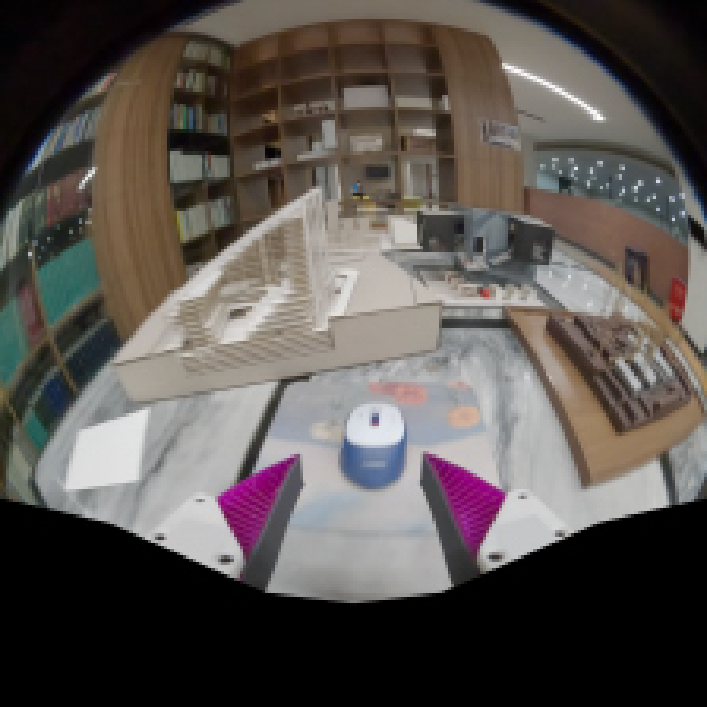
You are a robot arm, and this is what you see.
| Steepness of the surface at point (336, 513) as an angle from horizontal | 1° |
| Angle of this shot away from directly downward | 56° |
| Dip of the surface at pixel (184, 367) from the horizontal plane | 87° |
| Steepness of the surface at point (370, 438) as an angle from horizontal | 1° |
